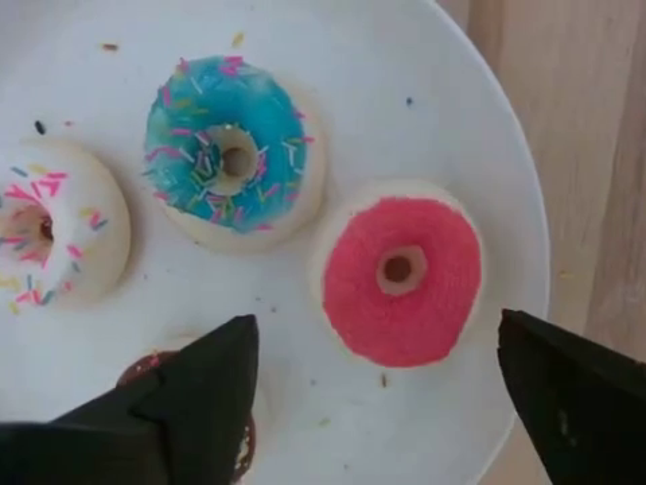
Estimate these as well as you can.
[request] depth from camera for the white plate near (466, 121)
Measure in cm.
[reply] The white plate near (466, 121) sits about 11.5cm away.
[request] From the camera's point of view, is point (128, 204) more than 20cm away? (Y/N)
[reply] N
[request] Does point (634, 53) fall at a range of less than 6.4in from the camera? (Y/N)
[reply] Y
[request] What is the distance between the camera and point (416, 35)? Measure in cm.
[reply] Maybe 11.1cm.
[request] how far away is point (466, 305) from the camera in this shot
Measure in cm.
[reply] 11.0cm, roughly.
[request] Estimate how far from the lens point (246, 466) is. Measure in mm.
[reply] Estimated at 127mm.
